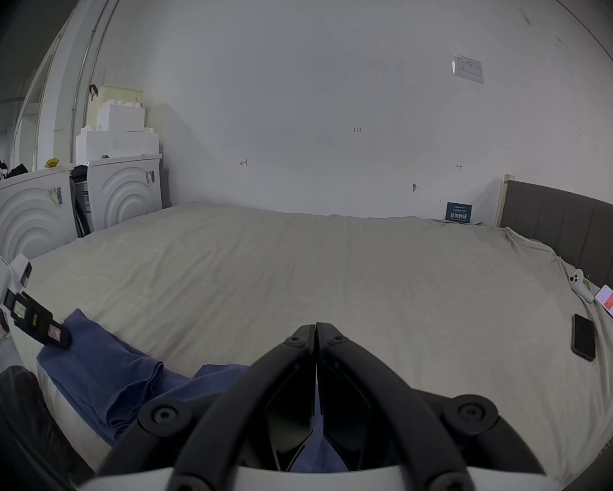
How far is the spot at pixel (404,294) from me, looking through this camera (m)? Roughly 0.418 m
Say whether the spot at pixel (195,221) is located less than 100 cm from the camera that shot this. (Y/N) Y
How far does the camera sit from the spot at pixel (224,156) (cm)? Roughly 116.7 cm
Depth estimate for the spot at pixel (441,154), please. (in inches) Roughly 37.5 in
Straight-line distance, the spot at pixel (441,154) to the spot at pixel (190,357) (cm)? Roughly 130.9 cm
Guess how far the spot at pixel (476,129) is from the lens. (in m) Roughly 0.848 m
